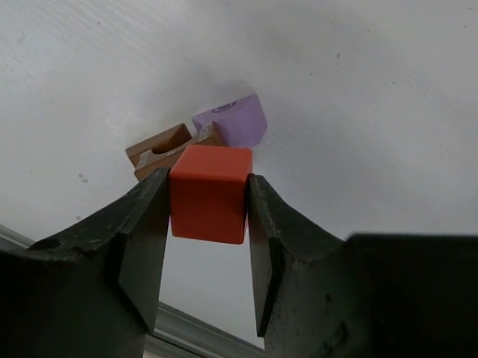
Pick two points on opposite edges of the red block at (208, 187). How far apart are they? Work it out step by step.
Actual span ≈ 3.8 cm
Edges: (203, 239), (213, 147)
Apparent span = √((213 − 203)² + (239 − 147)²) = 93 px
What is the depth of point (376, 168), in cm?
30.3
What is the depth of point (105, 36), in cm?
25.6
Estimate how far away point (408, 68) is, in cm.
27.0
